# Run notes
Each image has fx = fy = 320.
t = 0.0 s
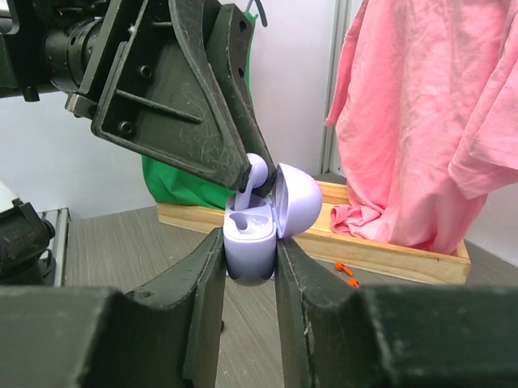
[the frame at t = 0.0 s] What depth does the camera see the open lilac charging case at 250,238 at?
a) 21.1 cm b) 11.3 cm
b)
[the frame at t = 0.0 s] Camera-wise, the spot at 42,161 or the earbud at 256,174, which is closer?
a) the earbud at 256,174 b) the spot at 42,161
a)
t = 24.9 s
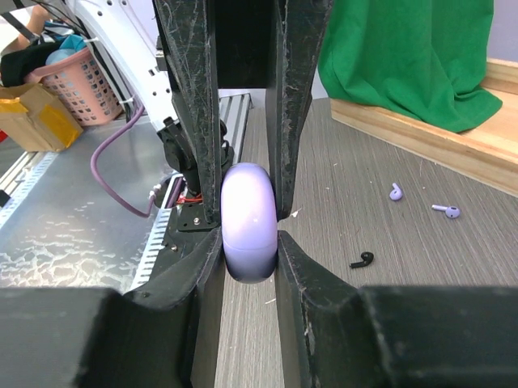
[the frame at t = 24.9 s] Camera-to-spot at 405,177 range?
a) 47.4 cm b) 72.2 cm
a)
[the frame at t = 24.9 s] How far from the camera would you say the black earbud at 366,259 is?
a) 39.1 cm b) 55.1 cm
a)
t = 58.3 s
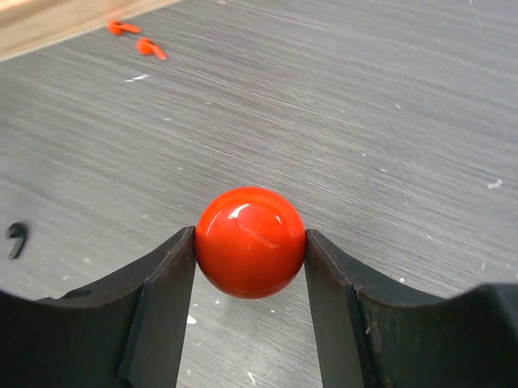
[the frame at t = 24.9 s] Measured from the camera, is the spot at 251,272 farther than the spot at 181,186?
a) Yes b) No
b)
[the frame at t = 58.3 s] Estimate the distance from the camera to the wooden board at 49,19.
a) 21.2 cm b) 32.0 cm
b)
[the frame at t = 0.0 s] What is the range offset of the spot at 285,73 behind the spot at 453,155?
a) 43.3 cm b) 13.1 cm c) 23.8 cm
a)
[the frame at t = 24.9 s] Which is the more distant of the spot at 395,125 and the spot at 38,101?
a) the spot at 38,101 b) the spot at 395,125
a)
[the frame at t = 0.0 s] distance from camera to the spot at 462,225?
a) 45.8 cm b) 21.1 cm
a)
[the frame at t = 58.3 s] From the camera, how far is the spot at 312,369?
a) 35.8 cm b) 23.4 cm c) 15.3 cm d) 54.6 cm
b)
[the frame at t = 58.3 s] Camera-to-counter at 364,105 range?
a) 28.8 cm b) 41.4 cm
a)
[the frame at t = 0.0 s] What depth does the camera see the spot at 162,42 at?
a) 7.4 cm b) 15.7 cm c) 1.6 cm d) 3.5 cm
b)
